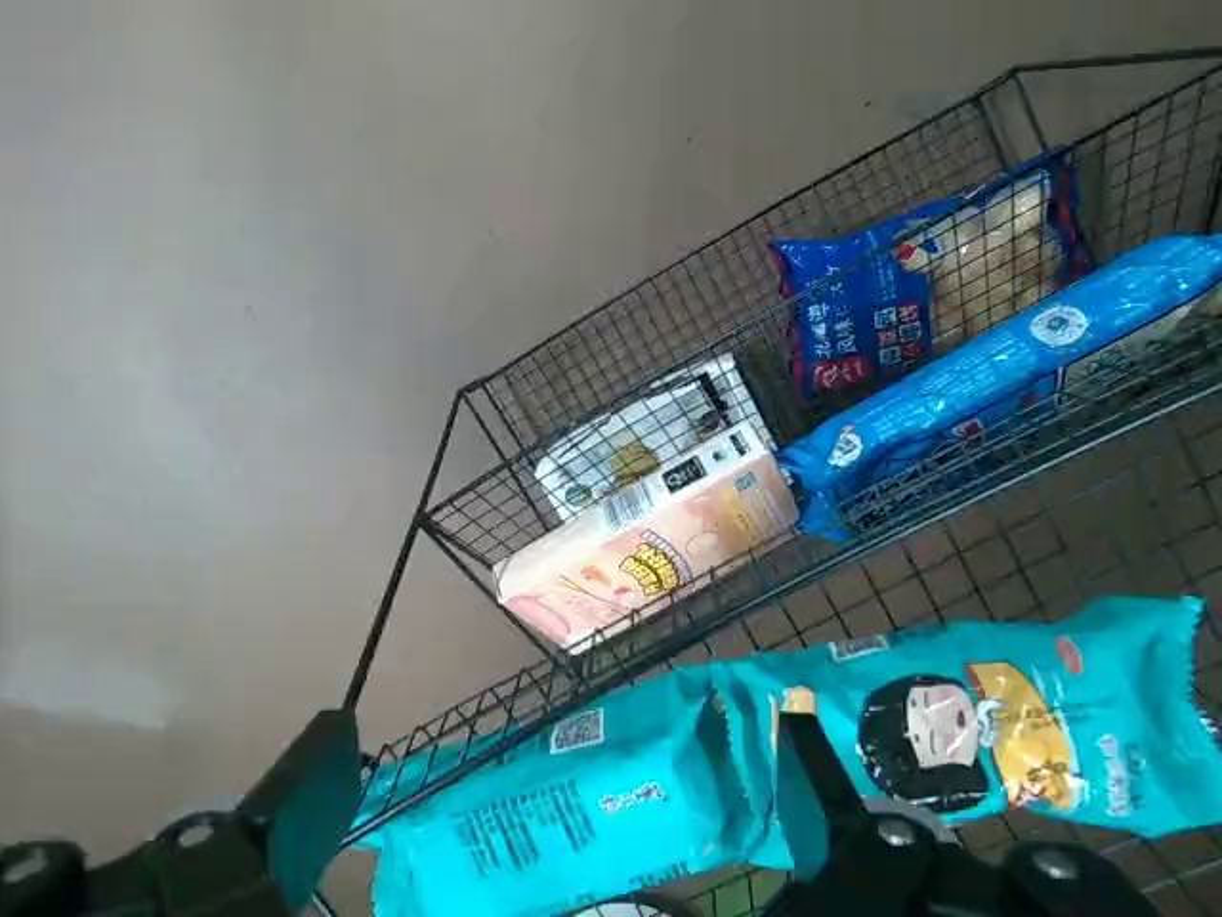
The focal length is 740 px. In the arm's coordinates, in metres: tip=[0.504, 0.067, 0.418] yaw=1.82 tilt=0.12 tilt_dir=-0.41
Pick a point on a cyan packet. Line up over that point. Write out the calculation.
Cyan packet: at (955, 734)
Where the gripper would land: (630, 477)
Error right in the picture ≈ 0.086 m
Error up in the picture ≈ -0.014 m
Picture right, in the arm's axes = (cos(yaw), sin(yaw)) = (cos(1.82), sin(1.82)) = (-0.247, 0.969)
Picture up, in the arm's axes = (-sin(yaw), cos(yaw)) = (-0.969, -0.247)
Move = error right * picture right + error up * picture up = 0.086 * (-0.247, 0.969) + (-0.014) * (-0.969, -0.247) = (-0.008, 0.087) m
Goal = tip + move = (0.504, 0.067) + (-0.008, 0.087) = (0.496, 0.154) m
Length of the move = sqrt((-0.008)^2 + 0.087^2) = 0.087 m
Lined up to begin with (within 0.02 m)? 0.087 >= 0.02, so no
